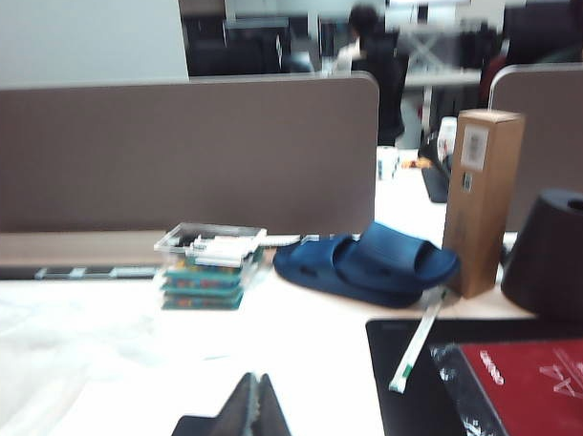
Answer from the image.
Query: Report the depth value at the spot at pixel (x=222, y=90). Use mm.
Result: About 776 mm from the camera.
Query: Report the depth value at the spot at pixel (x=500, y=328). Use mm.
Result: About 624 mm from the camera.
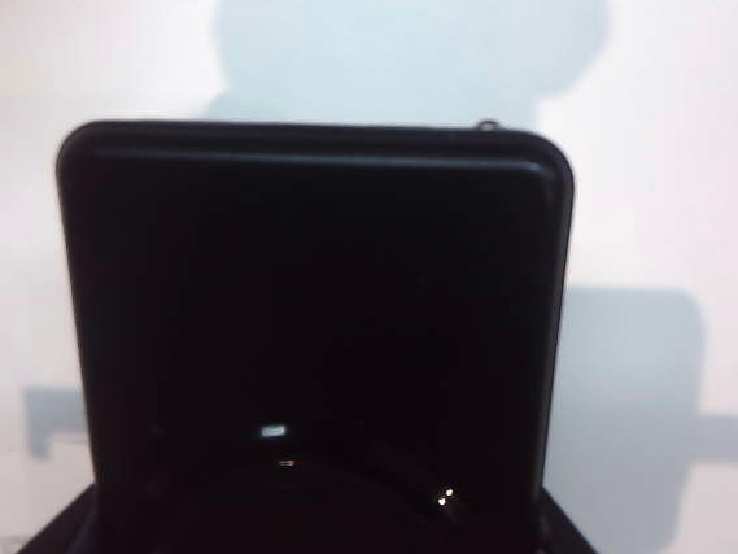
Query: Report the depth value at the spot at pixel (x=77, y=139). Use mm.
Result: About 76 mm from the camera.
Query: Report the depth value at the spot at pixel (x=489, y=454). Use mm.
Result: About 81 mm from the camera.
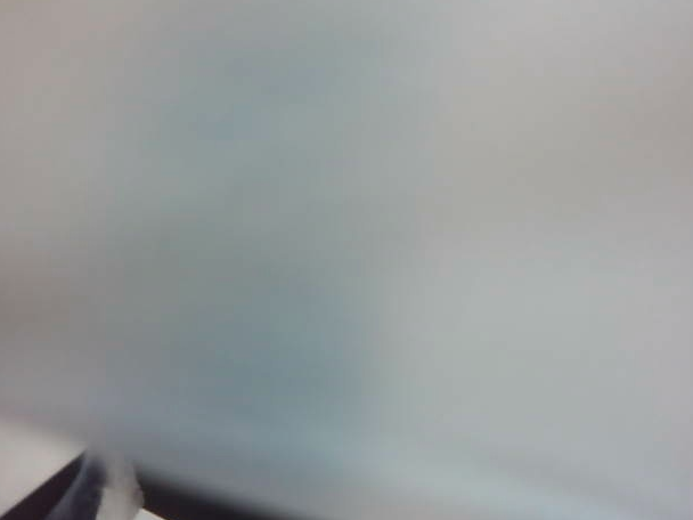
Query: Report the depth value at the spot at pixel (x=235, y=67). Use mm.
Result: About 122 mm from the camera.
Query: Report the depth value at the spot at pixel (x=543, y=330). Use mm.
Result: About 109 mm from the camera.
